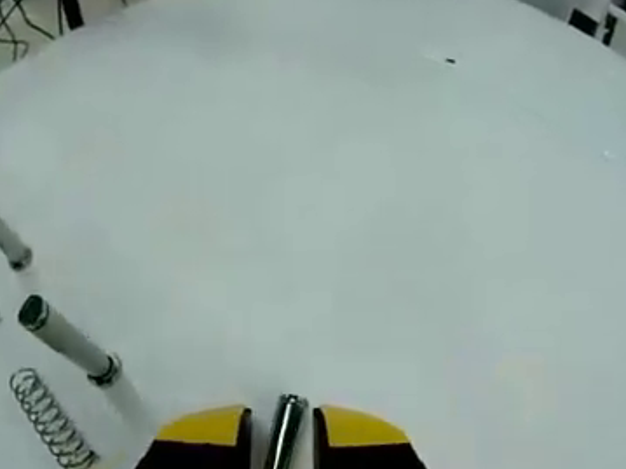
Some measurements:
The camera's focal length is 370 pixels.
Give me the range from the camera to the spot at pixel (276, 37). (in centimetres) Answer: 35.9
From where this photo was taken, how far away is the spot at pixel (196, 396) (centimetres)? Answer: 13.2
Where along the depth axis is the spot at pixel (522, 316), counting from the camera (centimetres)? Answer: 16.2
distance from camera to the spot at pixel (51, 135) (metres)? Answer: 0.246
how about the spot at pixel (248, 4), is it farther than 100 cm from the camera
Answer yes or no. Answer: No
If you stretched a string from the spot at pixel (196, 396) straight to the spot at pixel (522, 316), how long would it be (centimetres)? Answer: 15.7
